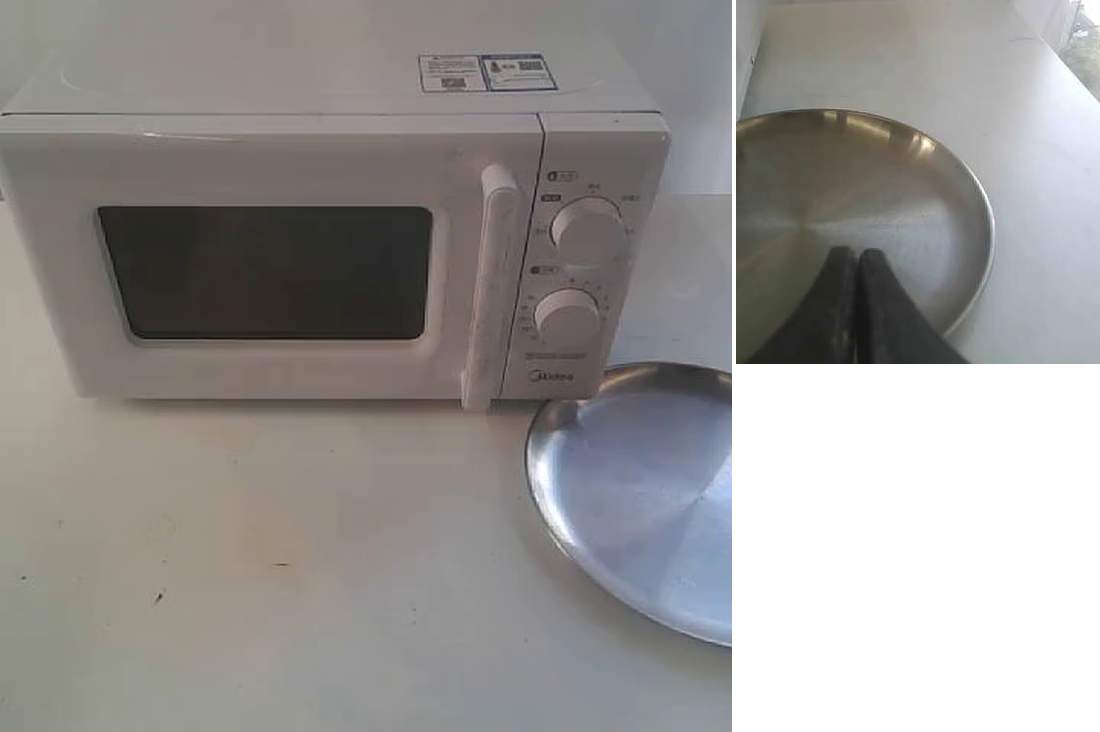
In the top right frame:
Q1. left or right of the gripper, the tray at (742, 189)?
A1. left

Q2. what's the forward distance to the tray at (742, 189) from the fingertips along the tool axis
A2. about 0.247 m

